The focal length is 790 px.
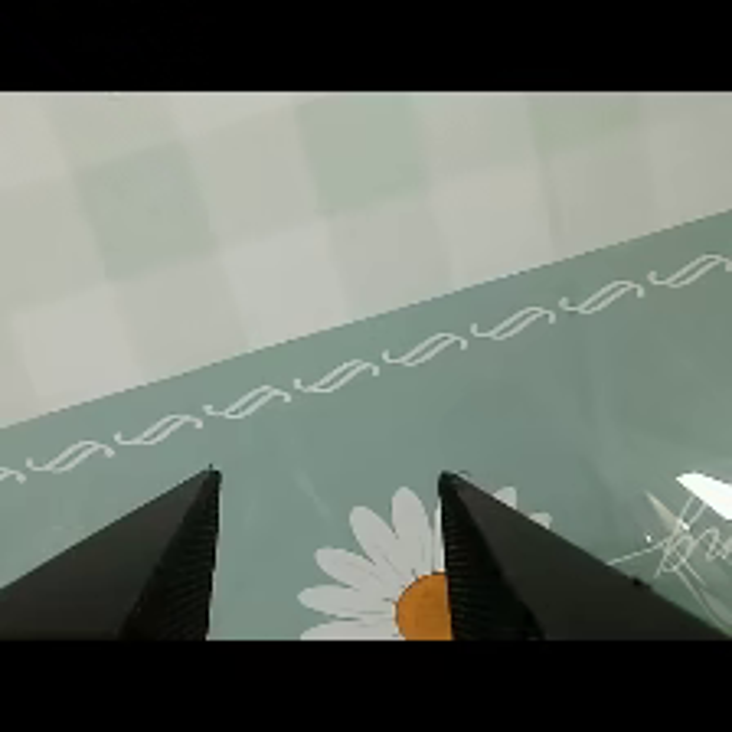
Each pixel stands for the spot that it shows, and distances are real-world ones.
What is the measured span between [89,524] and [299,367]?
10.1 centimetres

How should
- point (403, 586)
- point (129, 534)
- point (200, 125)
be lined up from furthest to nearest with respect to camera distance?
point (403, 586)
point (200, 125)
point (129, 534)

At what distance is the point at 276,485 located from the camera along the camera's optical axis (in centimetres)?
30.3

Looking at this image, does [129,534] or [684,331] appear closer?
[129,534]

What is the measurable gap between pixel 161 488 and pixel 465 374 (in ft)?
0.404

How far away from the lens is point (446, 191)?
27.6 cm

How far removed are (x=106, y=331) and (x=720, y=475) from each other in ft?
0.819

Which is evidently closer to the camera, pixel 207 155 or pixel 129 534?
pixel 129 534

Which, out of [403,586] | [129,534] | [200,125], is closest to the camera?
[129,534]

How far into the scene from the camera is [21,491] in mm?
293

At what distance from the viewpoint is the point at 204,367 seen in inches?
11.28

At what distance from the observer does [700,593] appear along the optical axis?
0.338 meters

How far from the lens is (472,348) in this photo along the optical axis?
0.966 feet

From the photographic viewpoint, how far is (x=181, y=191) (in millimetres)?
266

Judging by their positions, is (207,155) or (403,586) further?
(403,586)

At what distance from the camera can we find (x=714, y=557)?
0.334 m

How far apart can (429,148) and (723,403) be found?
157 millimetres

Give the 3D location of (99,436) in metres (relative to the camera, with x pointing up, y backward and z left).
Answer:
(-0.021, -0.290, 0.089)

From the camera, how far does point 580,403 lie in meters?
0.306

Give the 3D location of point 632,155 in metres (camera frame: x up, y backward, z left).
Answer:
(0.079, -0.279, -0.104)

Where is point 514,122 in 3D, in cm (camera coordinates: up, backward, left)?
(8.9, -27.1, -6.0)

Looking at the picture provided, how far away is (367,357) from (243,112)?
0.315 feet

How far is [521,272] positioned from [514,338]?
0.081 ft
